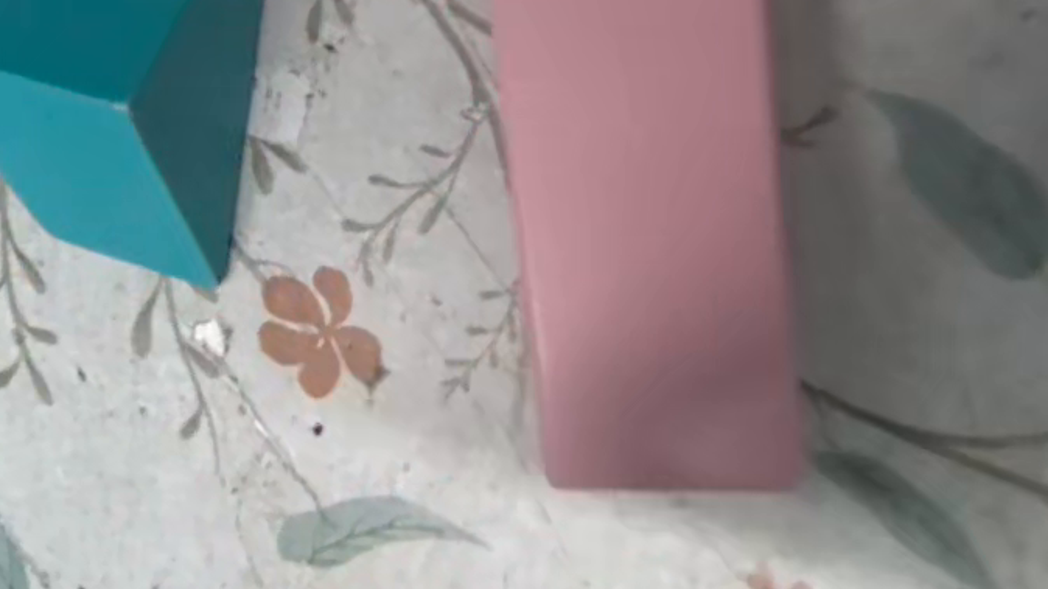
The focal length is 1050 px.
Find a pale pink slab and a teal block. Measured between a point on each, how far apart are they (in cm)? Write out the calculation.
Pale pink slab: pixel (649, 202), depth ≈ 11.3 cm
Teal block: pixel (101, 39), depth ≈ 11.8 cm
Gap in the image plane ≈ 6.3 cm
Depth gap = 11.8 - 11.3 = 0.5 cm
Straight-line distance = sqrt(gap in the image plane^2 + depth gap^2) = sqrt(6.3^2 + 0.5^2) = 6.3 cm
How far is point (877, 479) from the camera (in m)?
0.13
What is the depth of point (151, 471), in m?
0.16
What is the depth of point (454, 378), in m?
0.14
